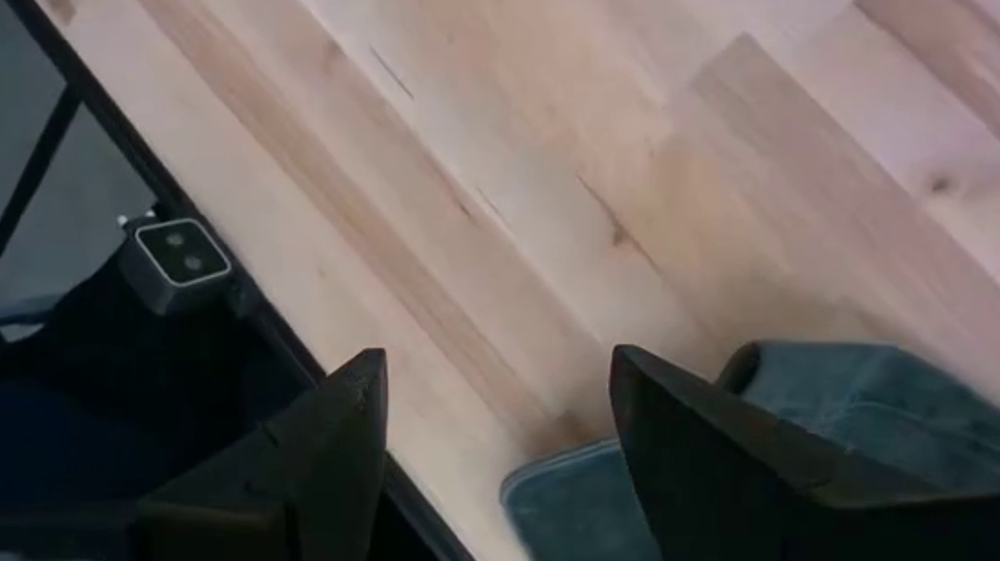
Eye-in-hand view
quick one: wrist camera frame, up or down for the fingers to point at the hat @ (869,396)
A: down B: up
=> A: down
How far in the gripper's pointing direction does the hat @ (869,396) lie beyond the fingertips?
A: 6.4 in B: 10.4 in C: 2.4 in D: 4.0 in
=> D: 4.0 in
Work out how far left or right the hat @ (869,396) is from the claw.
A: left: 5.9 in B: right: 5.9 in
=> B: right: 5.9 in
